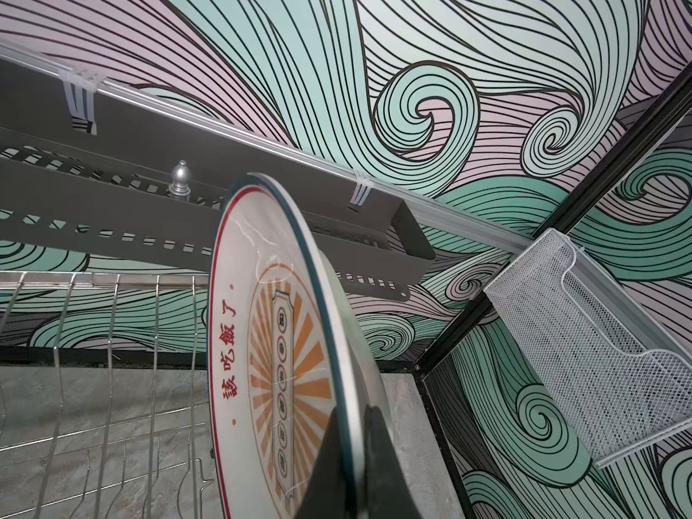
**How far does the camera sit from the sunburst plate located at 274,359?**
The depth is 16.0 centimeters.

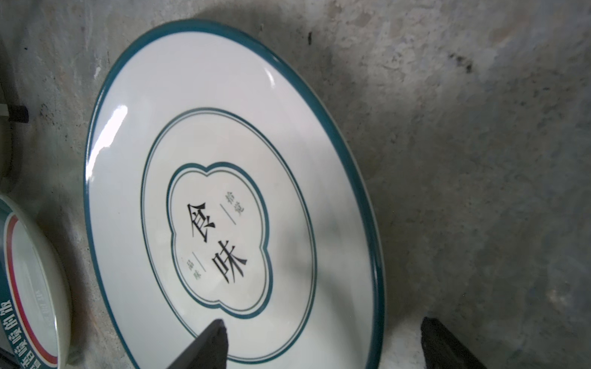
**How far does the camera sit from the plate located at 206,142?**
The depth is 13.7 centimeters.

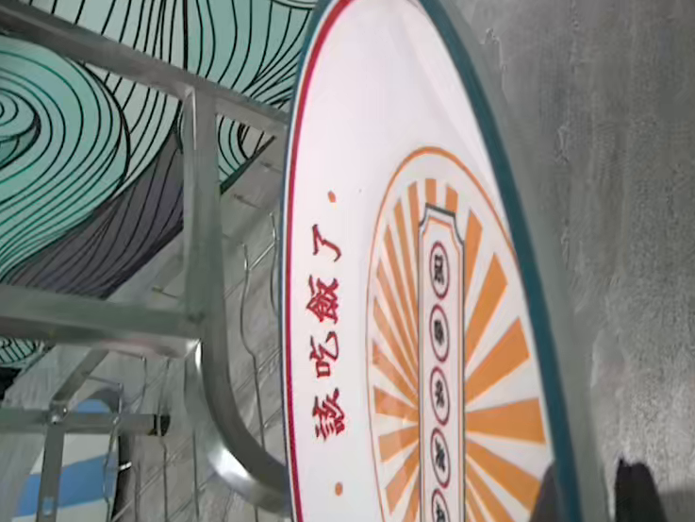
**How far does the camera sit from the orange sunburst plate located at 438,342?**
The depth is 16.5 centimeters.

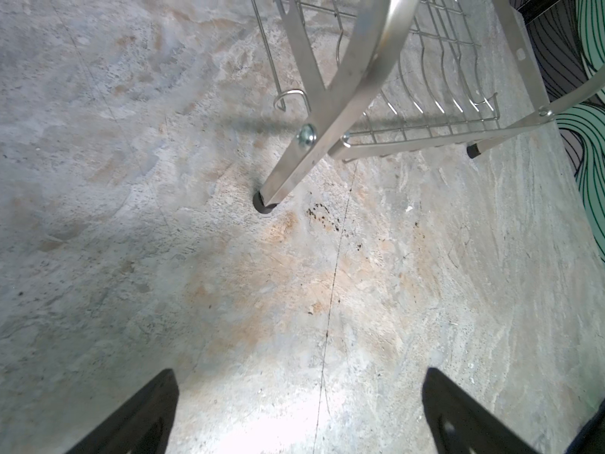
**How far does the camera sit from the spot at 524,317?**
The depth is 32.0 centimeters.

